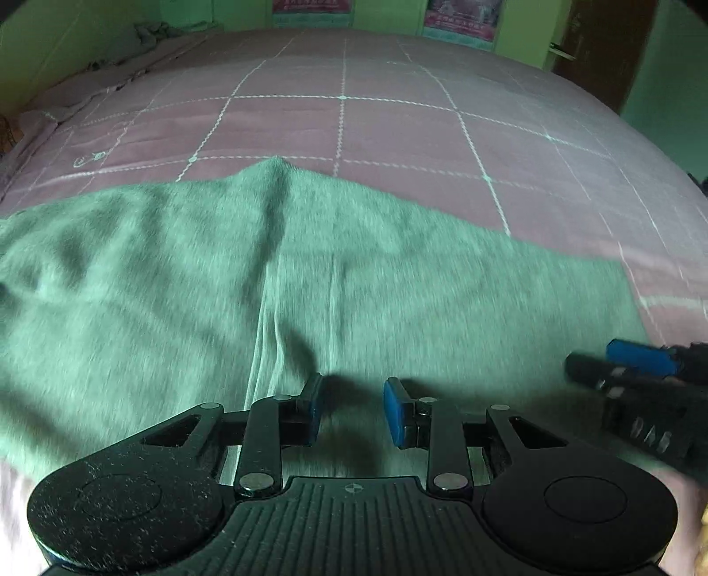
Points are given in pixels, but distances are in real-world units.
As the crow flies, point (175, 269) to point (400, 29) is 1.72 m.
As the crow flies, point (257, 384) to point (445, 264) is 0.13 m.
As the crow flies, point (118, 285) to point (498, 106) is 0.54 m.
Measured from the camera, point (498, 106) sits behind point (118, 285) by 0.24 m.
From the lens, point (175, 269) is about 0.19 m away.
